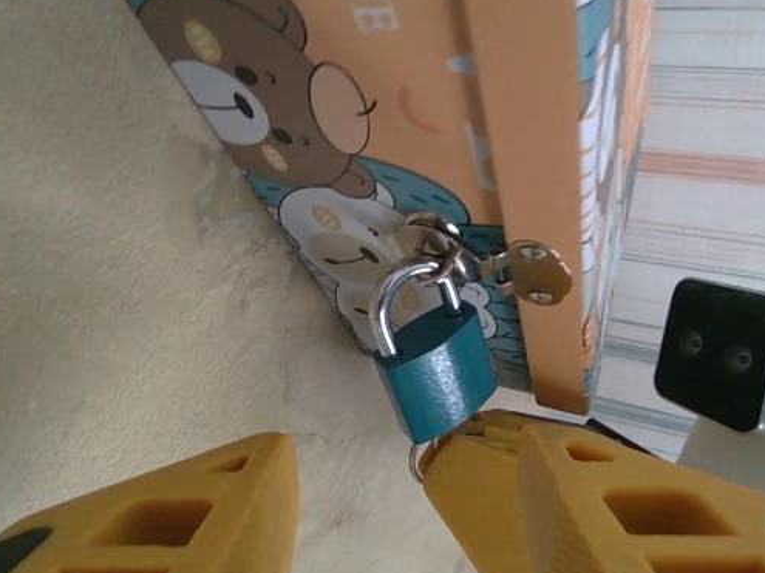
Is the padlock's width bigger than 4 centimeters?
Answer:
no
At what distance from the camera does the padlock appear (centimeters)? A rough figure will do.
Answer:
13 centimeters
